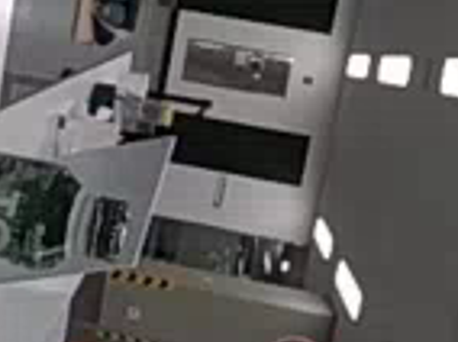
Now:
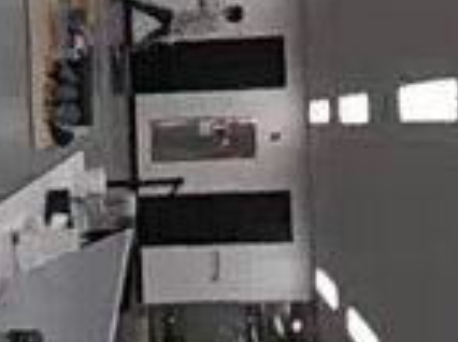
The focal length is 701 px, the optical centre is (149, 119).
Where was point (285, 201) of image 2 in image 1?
[303, 146]
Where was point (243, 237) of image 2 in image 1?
[254, 171]
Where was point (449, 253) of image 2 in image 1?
[455, 230]
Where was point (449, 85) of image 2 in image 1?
out of view
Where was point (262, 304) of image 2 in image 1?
[257, 239]
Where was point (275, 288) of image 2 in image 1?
[273, 227]
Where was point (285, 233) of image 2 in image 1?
[295, 177]
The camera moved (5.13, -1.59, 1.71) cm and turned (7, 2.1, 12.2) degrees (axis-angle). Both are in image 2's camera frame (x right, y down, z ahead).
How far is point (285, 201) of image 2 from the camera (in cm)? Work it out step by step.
In image 1: (303, 146)
Lens distortion: small
Without the rotation = (303, 146) rotated by (-7, -2.1, -12.2) degrees = (289, 201)
Disparity in x = 289 - 285 = 4 px, too small to triangulate
Depth by eye ≈ 750.9 cm
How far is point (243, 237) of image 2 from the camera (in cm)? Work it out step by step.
In image 1: (254, 171)
Lens distortion: small
Without the rotation = (254, 171) rotated by (-7, -2.1, -12.2) degrees = (247, 236)
Disparity in x = 247 - 243 = 4 px, too small to triangulate
Depth by eye ≈ 754.3 cm
